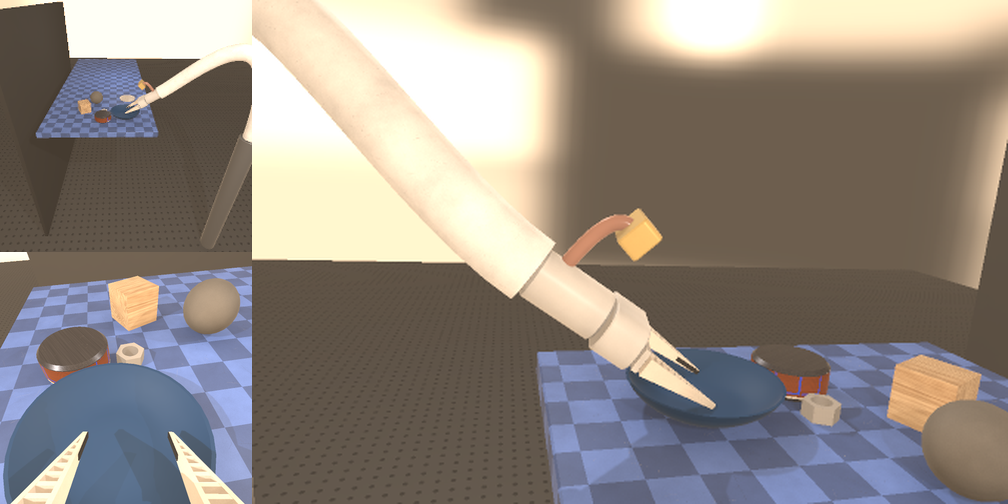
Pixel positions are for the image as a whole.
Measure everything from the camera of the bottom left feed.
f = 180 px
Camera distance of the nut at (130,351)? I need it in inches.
9.8 inches

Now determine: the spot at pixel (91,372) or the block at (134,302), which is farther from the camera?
The block at (134,302)

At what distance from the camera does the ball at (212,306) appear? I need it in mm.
229 millimeters

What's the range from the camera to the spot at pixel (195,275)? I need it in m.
0.454 meters

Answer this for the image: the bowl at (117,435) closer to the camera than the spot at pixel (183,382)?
Yes

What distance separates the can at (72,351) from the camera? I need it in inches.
8.3 inches

